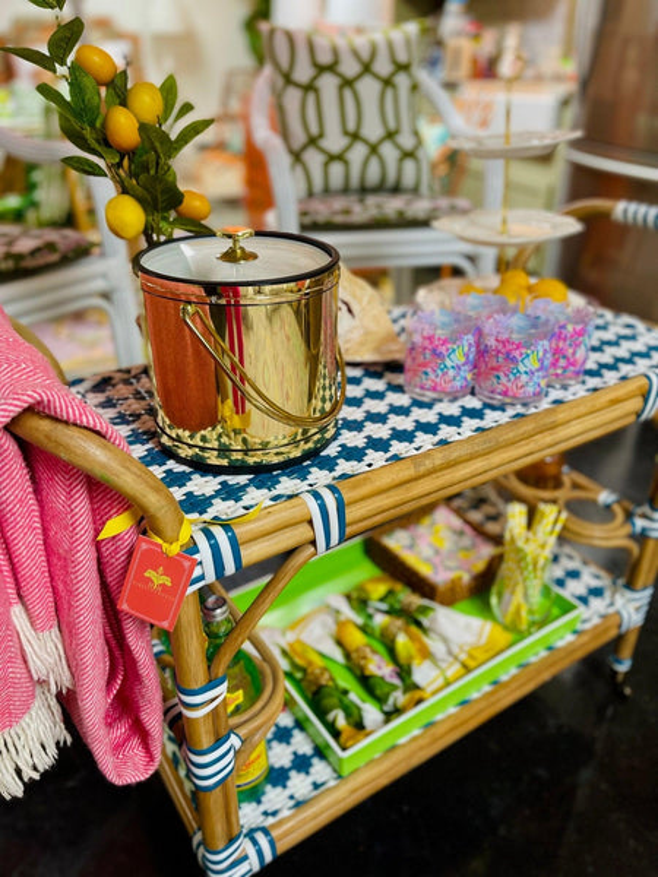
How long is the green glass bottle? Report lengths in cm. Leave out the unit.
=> 23.6
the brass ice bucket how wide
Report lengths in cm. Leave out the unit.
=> 18.6
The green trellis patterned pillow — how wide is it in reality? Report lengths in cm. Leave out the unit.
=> 38.2
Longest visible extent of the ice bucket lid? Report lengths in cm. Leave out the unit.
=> 20.5
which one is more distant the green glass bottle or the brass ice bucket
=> green glass bottle
